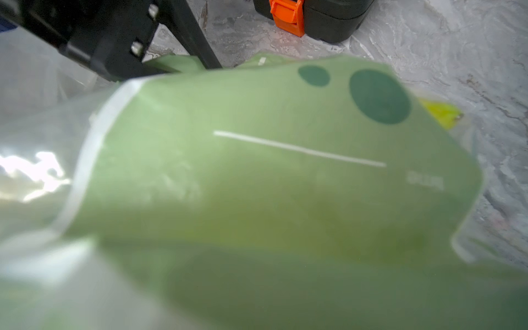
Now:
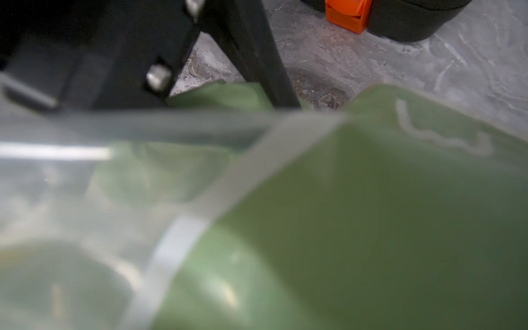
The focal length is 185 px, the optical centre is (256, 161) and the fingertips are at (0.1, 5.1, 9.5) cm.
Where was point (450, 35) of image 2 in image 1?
[364, 38]
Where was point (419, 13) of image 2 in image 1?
[333, 21]
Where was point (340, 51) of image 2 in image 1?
[286, 50]
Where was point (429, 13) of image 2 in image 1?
[338, 21]
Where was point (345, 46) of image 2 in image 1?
[290, 46]
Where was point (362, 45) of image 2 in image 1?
[302, 45]
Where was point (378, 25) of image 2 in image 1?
[312, 31]
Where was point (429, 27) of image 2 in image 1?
[343, 32]
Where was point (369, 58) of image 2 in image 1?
[307, 55]
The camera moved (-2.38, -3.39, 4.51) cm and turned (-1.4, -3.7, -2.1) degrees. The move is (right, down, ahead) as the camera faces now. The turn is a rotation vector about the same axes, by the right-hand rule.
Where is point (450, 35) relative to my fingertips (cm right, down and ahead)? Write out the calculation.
Match in image 1: (364, 38)
Lens distortion: small
With the camera's turn undone = (364, 38) rotated by (1.4, 3.7, 2.1) degrees = (388, 30)
Parallax in x = 388 - 450 = -62 px
Pixels from centre = 388 - 256 = 132 px
Depth = (focal length * move right - pixels from centre * move ahead) / parallax = (185 * (-2.38) - 132 * 4.51) / (-62) = (-440.3 - 595.32) / (-62) = -1035.62 / (-62) = 16.7 cm
Right of the camera: about 17.6 cm
Down from the camera: about -10.6 cm
Offset = (right, down, depth) - fingertips = (17.6, -10.6, 16.7) - (0.1, 5.1, 9.5) = (17.5, -15.7, 7.2) cm
Between the fingers? no
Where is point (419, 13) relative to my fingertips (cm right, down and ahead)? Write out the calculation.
Match in image 1: (333, 21)
Lens distortion: small
With the camera's turn undone = (333, 21) rotated by (1.4, 3.7, 2.1) degrees = (355, 13)
Parallax in x = 355 - 419 = -64 px
Pixels from centre = 355 - 256 = 99 px
Depth = (focal length * move right - pixels from centre * move ahead) / parallax = (185 * (-2.38) - 99 * 4.51) / (-64) = (-440.3 - 446.49) / (-64) = -886.79 / (-64) = 13.9 cm
Right of the camera: about 12.4 cm
Down from the camera: about -10.4 cm
Offset = (right, down, depth) - fingertips = (12.4, -10.4, 13.9) - (0.1, 5.1, 9.5) = (12.3, -15.5, 4.4) cm
Between the fingers? no
